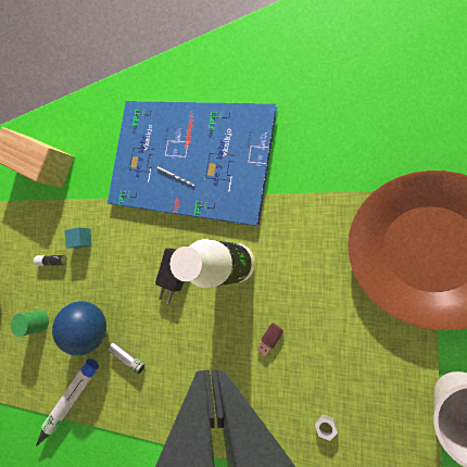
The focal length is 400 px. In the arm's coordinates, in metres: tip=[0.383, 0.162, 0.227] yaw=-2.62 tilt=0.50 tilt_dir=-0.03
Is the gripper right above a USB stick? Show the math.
USB stick: at (269, 339)
Spot straight below the gripper: (310, 302)
Offset right in the picture ≈ -0.043 m
Offset up in the picture ≈ -0.040 m
Picture right, in the arm's axes = (cos(yaw), sin(yaw)) = (cos(-2.62), sin(-2.62)) = (-0.867, -0.498)
Picture up, in the arm's axes = (-sin(yaw), cos(yaw)) = (0.498, -0.867)
Move = offset right × picture right + offset up × picture up = -0.043 × (-0.867, -0.498) + (-0.040) × (0.498, -0.867) = (0.017, 0.056) m
New position = tip + move = (0.383, 0.162) + (0.017, 0.056) = (0.400, 0.218) m
Length of the move = √(0.017² + 0.056²) = 0.059 m
Lined up (within 0.02 m)? 0.059 ≥ 0.02, so no
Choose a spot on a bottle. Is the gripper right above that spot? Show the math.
Bottle: at (213, 263)
Spot straight below the gripper: (310, 302)
Offset right in the picture ≈ -0.067 m
Offset up in the picture ≈ 0.043 m
Picture right, in the arm's axes = (cos(yaw), sin(yaw)) = (cos(-2.62), sin(-2.62)) = (-0.867, -0.498)
Picture up, in the arm's axes = (-sin(yaw), cos(yaw)) = (0.498, -0.867)
Move = offset right × picture right + offset up × picture up = -0.067 × (-0.867, -0.498) + 0.043 × (0.498, -0.867) = (0.080, -0.004) m
New position = tip + move = (0.383, 0.162) + (0.080, -0.004) = (0.463, 0.158) m
Length of the move = √(0.080² + (-0.004)²) = 0.080 m
Lined up (within 0.02 m)? 0.080 ≥ 0.02, so no
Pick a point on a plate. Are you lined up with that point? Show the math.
Plate: at (440, 250)
Spot straight below the gripper: (310, 302)
Offset right in the picture ≈ 0.126 m
Offset up in the picture ≈ 0.055 m
Picture right, in the arm's axes = (cos(yaw), sin(yaw)) = (cos(-2.62), sin(-2.62)) = (-0.867, -0.498)
Picture up, in the arm's axes = (-sin(yaw), cos(yaw)) = (0.498, -0.867)
Move = offset right × picture right + offset up × picture up = 0.126 × (-0.867, -0.498) + 0.055 × (0.498, -0.867) = (-0.082, -0.110) m
New position = tip + move = (0.383, 0.162) + (-0.082, -0.110) = (0.301, 0.052) m
Length of the move = √((-0.082)² + (-0.110)²) = 0.137 m
Lined up (within 0.02 m)? 0.137 ≥ 0.02, so no
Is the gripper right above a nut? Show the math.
Nut: at (324, 432)
Spot straight below the gripper: (310, 302)
Offset right in the picture ≈ 0.009 m
Offset up in the picture ≈ -0.130 m
Picture right, in the arm's axes = (cos(yaw), sin(yaw)) = (cos(-2.62), sin(-2.62)) = (-0.867, -0.498)
Picture up, in the arm's axes = (-sin(yaw), cos(yaw)) = (0.498, -0.867)
Move = offset right × picture right + offset up × picture up = 0.009 × (-0.867, -0.498) + (-0.130) × (0.498, -0.867) = (-0.073, 0.108) m
New position = tip + move = (0.383, 0.162) + (-0.073, 0.108) = (0.310, 0.270) m
Length of the move = √((-0.073)² + 0.108²) = 0.130 m
Lined up (within 0.02 m)? 0.130 ≥ 0.02, so no
